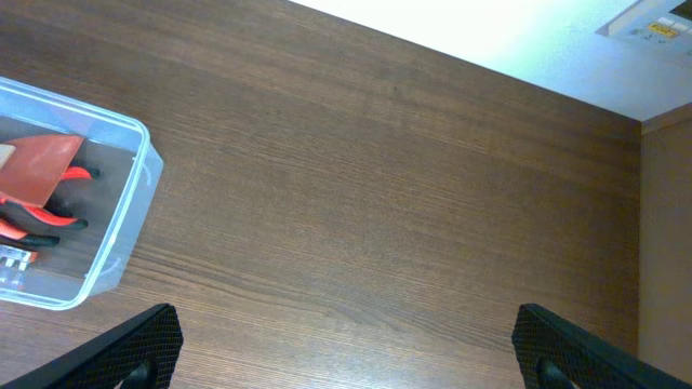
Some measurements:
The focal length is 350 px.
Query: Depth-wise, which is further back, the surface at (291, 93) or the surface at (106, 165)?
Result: the surface at (291, 93)
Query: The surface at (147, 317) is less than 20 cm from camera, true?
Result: yes
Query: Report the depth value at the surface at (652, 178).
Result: ~57.6 cm
